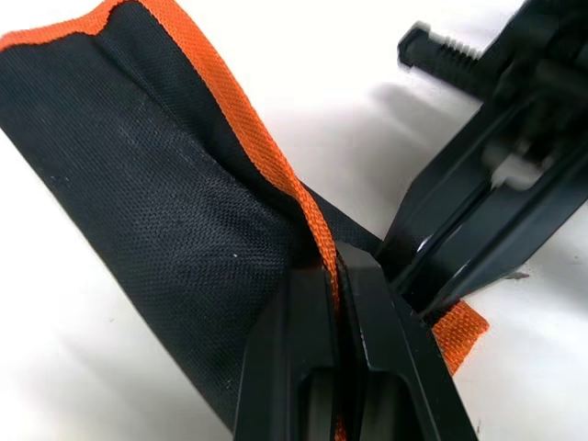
[INFO] closer to viewer the point at column 585, row 310 vs the point at column 46, row 75: The point at column 585, row 310.
[INFO] direct distance the point at column 42, row 210–the point at column 238, row 154: 7.9 centimetres.
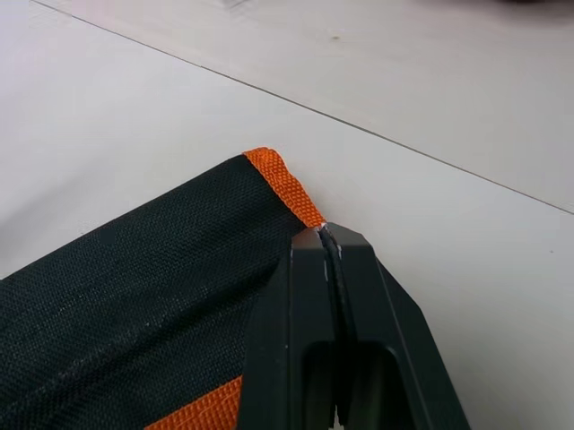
[INFO] closer to viewer the point at column 199, row 279 vs the point at column 380, row 169: The point at column 199, row 279.
[INFO] direct distance the point at column 517, row 411–the point at column 168, row 223: 10.5 centimetres.
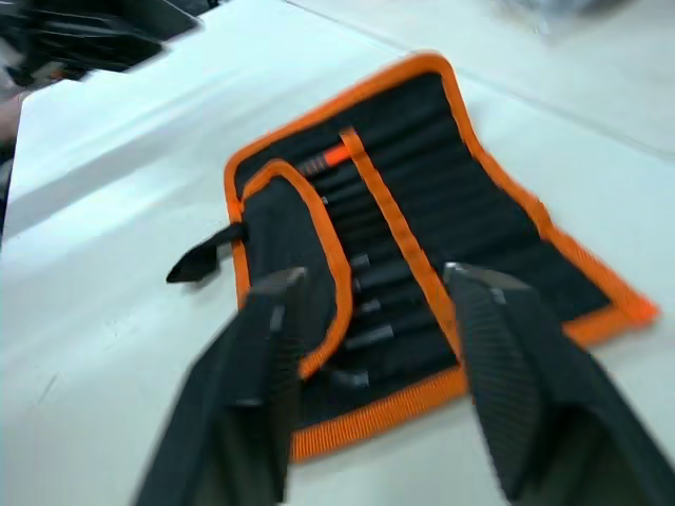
[INFO] closer to viewer the point at column 500, row 447 vs the point at column 434, row 294: The point at column 500, row 447.
[INFO] direct distance the point at column 225, row 124–the point at column 301, row 254: 20.8 centimetres.
